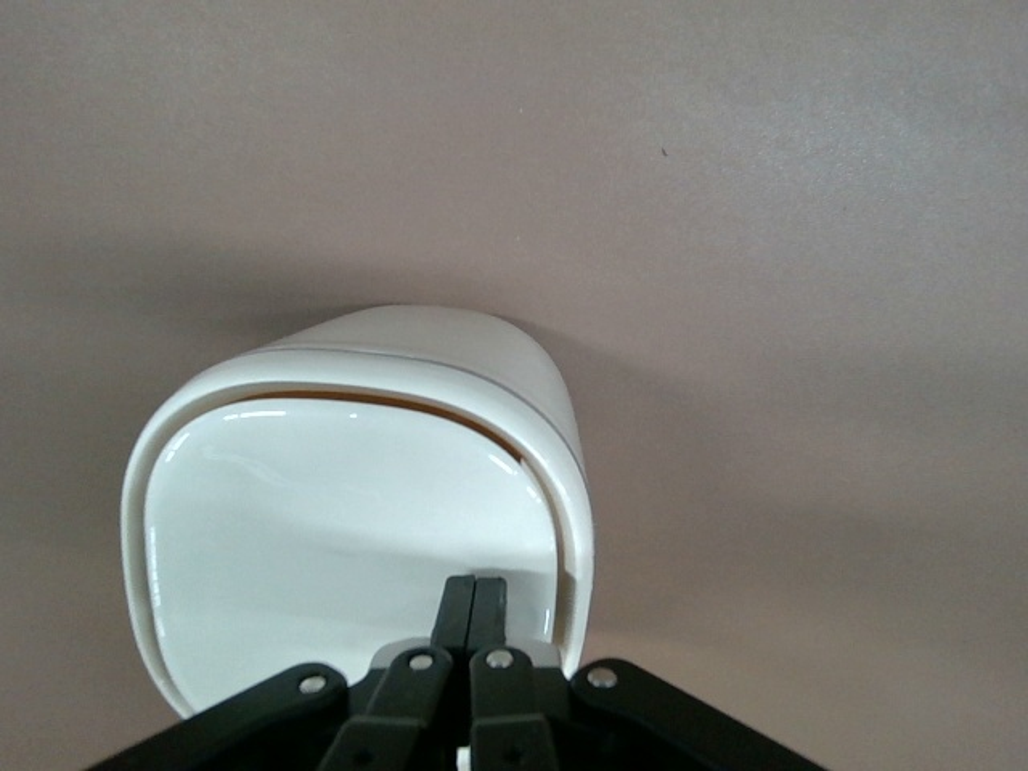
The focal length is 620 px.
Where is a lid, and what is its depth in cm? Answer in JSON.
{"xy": [309, 522], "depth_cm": 15.0}
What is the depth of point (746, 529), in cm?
29.5
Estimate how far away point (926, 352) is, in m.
0.267
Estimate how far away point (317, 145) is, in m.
0.257
